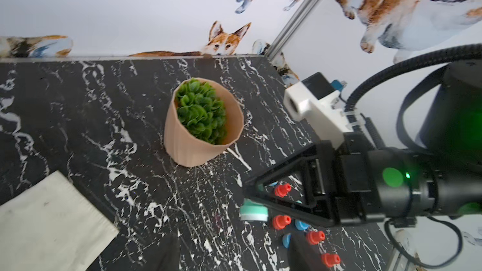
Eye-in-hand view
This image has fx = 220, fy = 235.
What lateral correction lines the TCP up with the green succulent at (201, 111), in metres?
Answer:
0.059 metres to the left to line up with the green succulent at (201, 111).
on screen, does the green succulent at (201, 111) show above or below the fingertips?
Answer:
In the photo, the green succulent at (201, 111) is above the fingertips.
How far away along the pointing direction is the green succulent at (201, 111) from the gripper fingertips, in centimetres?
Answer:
Looks like 27.1 centimetres.
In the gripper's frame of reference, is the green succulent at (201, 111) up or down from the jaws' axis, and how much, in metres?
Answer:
The up/down offset of the green succulent at (201, 111) from the tool axis, in the gripper's own frame, is 0.061 metres down.
